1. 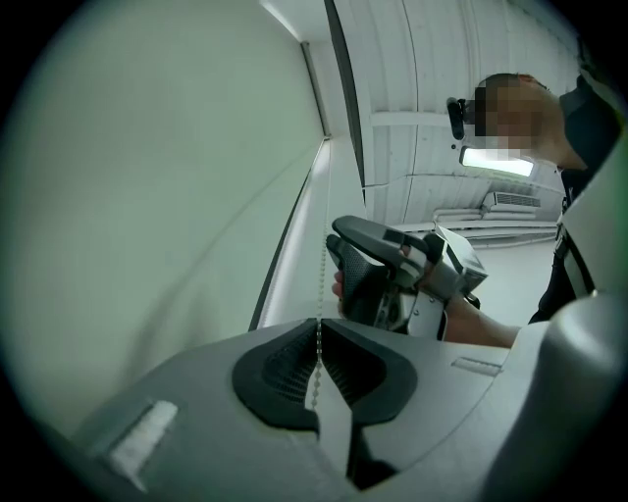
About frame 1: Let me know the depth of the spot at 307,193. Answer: 0.54 meters
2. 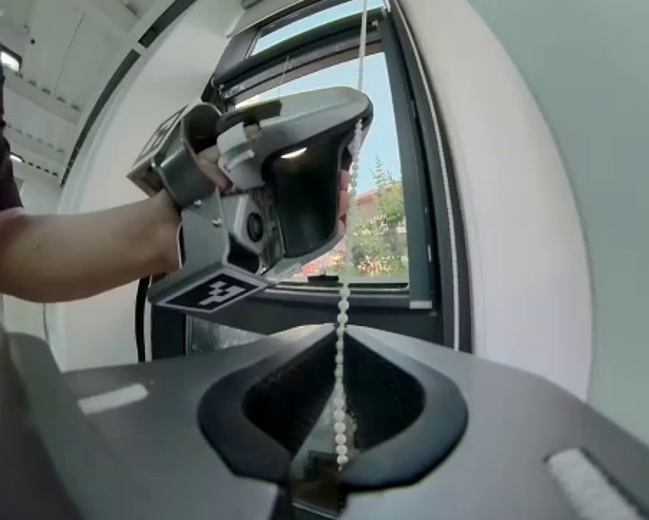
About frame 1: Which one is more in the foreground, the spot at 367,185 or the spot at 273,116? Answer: the spot at 273,116
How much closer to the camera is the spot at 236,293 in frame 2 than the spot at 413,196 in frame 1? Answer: 1.43 meters
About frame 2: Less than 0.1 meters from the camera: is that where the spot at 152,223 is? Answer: no
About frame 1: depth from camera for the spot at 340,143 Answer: 0.86 meters
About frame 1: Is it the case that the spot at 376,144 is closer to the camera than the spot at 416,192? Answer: yes
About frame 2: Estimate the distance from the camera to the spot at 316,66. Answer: 0.54 meters
